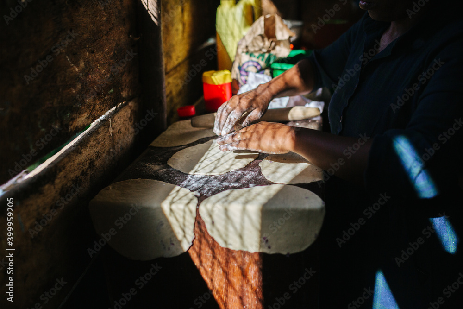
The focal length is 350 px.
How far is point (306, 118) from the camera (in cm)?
109.1
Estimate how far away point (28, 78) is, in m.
0.645
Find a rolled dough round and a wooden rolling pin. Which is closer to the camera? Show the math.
Rolled dough round: pixel (264, 218), depth ~ 71.3 cm
Wooden rolling pin: pixel (266, 117), depth ~ 109.8 cm
Comparison: 71.3 < 109.8
Closer: rolled dough round
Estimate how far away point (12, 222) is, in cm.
63.7
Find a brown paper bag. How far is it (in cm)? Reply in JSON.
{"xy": [261, 47], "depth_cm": 137.4}
